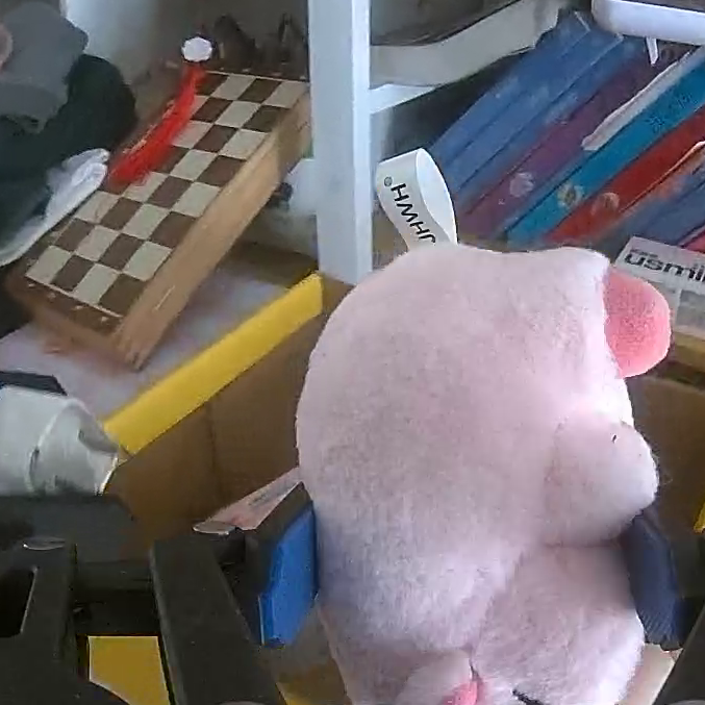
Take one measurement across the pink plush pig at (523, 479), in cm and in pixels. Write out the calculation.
Real size ≈ 5.7 cm
Edge pixels: (298, 471), (658, 485)
Size in the image = √((658 − 298)² + (485 − 471)²) = 360 px
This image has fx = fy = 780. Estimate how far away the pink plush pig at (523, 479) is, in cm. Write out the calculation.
Depth = focal length × real size ÷ size in the image = 780 × 5.7 ÷ 360 = 12.3 cm
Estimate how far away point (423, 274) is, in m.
0.13
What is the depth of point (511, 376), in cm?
11.5
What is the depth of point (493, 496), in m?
0.11
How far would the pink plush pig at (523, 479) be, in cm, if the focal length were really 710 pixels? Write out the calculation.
Depth = focal length × real size ÷ size in the image = 710 × 5.7 ÷ 360 = 11.2 cm
